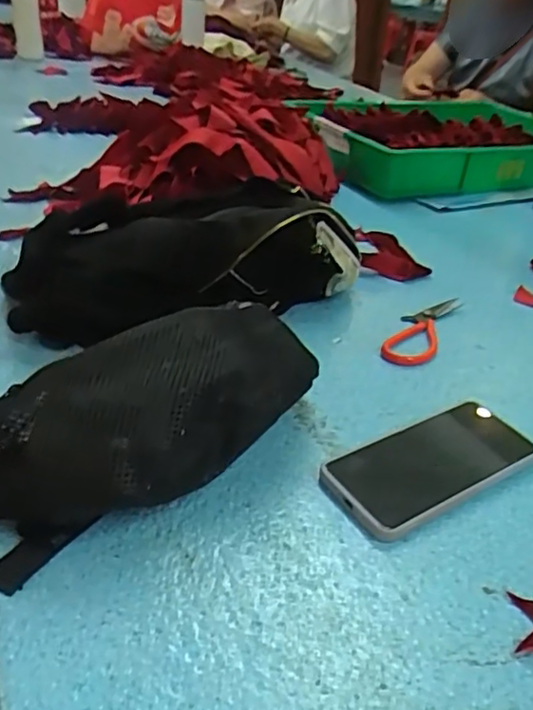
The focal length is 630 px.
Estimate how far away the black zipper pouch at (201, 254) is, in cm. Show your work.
Edge pixels: (1, 288), (350, 227)
Real span ≈ 35.2 cm
Apparent span = √((350 − 1)² + (288 − 227)²) = 354 px
Depth = focal length × real span ÷ apparent span = 630 × 35.2 ÷ 354 = 62.6 cm
